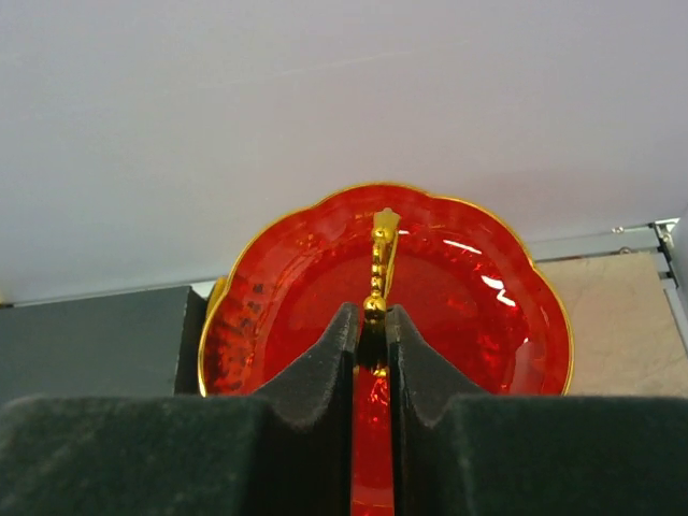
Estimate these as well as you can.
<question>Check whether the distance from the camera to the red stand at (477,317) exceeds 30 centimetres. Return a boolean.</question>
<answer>false</answer>
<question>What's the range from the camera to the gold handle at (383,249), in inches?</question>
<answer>6 inches, roughly.</answer>
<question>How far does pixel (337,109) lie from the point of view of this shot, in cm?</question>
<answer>Somewhere near 35 centimetres.</answer>
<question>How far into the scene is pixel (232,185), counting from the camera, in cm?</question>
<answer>Roughly 43 centimetres from the viewpoint.</answer>
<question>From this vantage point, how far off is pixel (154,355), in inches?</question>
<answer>18 inches.</answer>
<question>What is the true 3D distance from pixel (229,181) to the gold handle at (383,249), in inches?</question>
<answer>The distance is about 12 inches.</answer>
